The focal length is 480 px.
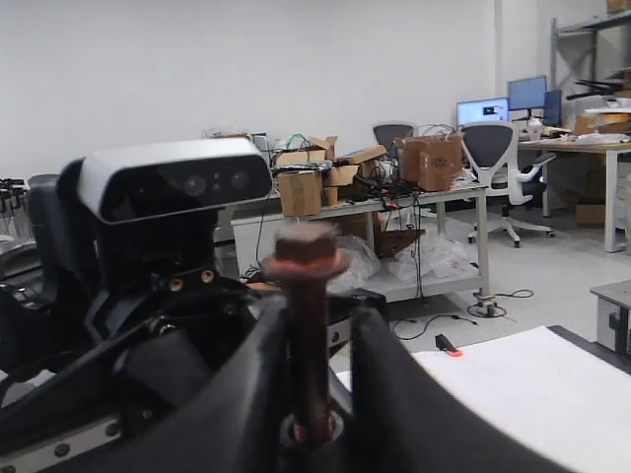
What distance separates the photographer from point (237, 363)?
0.313 ft

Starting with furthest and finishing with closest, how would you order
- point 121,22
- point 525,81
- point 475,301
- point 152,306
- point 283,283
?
point 525,81
point 121,22
point 475,301
point 152,306
point 283,283

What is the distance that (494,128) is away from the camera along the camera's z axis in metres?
3.397

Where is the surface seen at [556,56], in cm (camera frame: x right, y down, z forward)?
(200.6, -134.8, 413.7)

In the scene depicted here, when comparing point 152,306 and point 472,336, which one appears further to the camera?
point 472,336

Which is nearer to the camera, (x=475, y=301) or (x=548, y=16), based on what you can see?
(x=475, y=301)

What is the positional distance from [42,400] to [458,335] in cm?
236.2

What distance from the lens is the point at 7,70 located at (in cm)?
323.3

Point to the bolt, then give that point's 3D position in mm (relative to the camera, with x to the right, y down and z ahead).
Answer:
(311,297), at (-2, 16, 96)

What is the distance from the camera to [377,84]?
12.393ft

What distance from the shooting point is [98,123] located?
134.14 inches

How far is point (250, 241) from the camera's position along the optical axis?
9.277 ft

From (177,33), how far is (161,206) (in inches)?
142.16

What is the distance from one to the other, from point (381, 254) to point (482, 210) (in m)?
0.639

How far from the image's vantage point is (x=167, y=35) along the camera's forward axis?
340.2cm

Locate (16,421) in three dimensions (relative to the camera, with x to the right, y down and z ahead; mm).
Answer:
(-89, 60, 141)

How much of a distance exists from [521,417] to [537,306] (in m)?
2.195

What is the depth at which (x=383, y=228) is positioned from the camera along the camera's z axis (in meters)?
2.915
